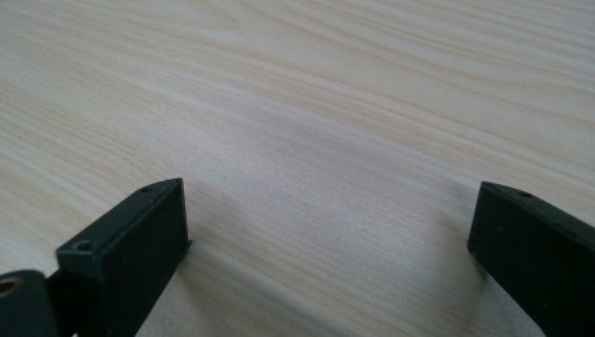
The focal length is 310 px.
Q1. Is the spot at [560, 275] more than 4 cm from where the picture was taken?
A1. Yes.

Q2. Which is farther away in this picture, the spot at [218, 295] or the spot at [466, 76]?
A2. The spot at [466, 76].

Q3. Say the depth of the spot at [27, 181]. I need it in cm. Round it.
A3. 11 cm.

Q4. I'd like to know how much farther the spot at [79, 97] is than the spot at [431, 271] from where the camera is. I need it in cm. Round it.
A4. 3 cm.

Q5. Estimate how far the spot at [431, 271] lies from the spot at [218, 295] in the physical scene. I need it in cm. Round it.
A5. 7 cm.

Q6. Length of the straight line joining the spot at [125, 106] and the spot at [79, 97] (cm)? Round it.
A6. 2 cm.

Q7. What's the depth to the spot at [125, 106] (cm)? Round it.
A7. 13 cm.

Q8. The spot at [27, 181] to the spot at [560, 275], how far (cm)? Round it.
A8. 16 cm.

